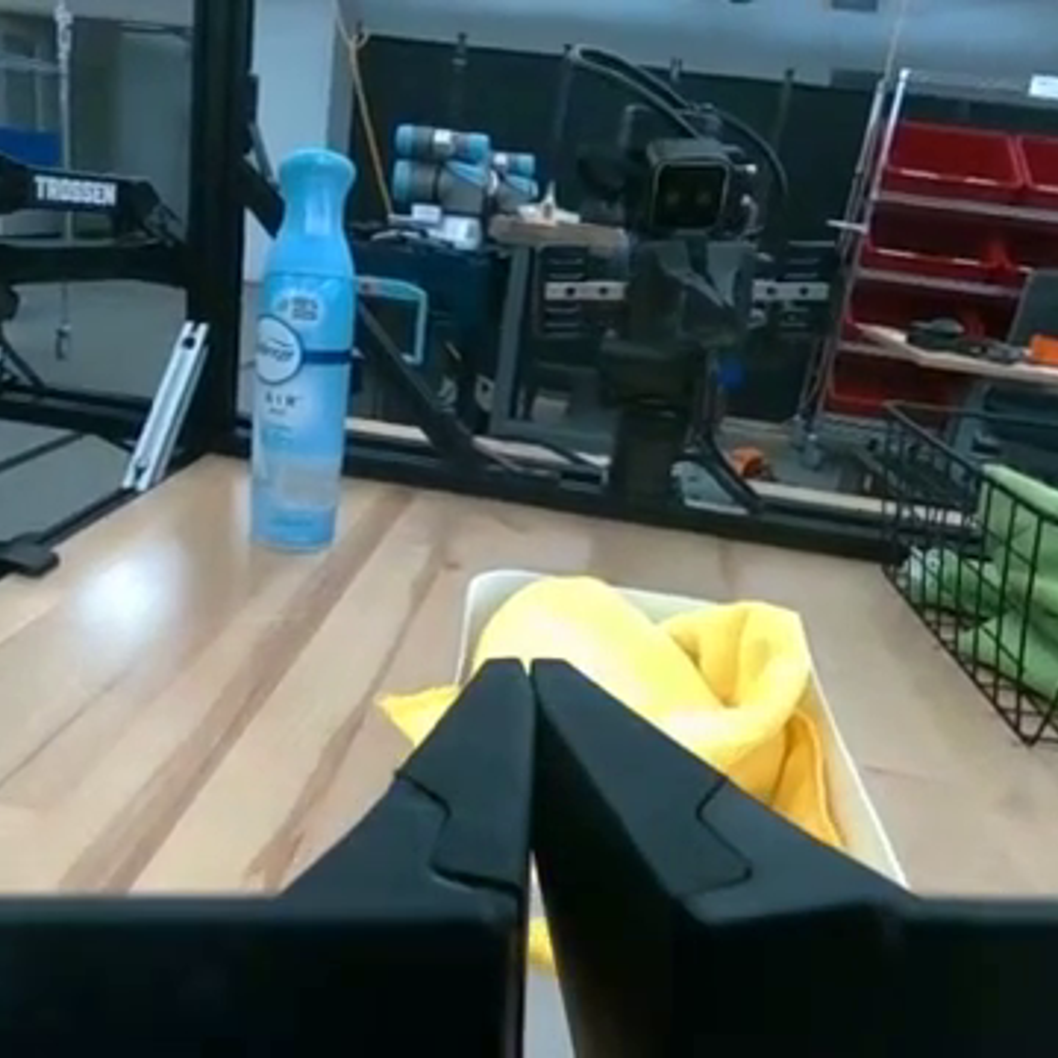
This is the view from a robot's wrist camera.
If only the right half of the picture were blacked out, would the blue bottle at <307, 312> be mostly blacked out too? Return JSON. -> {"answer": "no"}
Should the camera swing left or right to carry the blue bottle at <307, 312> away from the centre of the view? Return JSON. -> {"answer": "right"}
